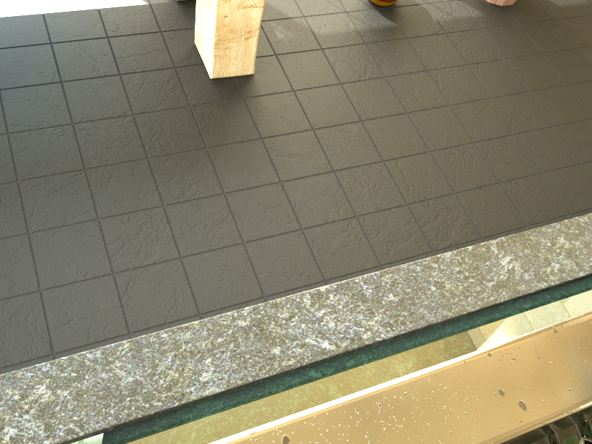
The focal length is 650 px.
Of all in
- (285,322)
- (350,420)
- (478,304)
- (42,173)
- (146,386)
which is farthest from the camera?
(42,173)

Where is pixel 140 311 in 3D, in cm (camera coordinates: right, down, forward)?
(-34, 20, 145)

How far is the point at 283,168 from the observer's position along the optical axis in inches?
68.7

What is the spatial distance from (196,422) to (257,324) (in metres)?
0.23

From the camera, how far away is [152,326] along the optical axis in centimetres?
143

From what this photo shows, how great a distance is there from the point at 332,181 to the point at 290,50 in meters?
0.51

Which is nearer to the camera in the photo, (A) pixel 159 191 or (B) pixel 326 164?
(A) pixel 159 191

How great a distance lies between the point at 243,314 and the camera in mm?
1394

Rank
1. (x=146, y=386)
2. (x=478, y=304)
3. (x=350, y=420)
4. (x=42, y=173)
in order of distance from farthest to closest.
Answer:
(x=42, y=173) > (x=478, y=304) > (x=146, y=386) > (x=350, y=420)

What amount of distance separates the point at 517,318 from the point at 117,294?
0.95 m

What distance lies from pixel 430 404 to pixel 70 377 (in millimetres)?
856

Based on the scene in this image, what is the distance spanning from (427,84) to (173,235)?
0.96 metres

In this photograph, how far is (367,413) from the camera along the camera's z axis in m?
0.61

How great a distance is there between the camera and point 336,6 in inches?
85.7

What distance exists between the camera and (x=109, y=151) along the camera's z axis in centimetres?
168

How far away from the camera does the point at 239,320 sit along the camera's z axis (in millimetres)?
1384

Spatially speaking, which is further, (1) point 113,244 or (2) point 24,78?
(2) point 24,78

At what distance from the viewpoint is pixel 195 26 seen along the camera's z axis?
6.25 feet

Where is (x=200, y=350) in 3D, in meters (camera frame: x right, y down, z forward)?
(-0.20, 0.26, 1.33)

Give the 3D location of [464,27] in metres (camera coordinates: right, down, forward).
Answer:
(0.58, -0.67, 2.23)

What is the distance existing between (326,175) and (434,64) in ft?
2.05

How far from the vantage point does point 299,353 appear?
4.47ft

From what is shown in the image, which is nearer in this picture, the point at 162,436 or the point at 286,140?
the point at 162,436
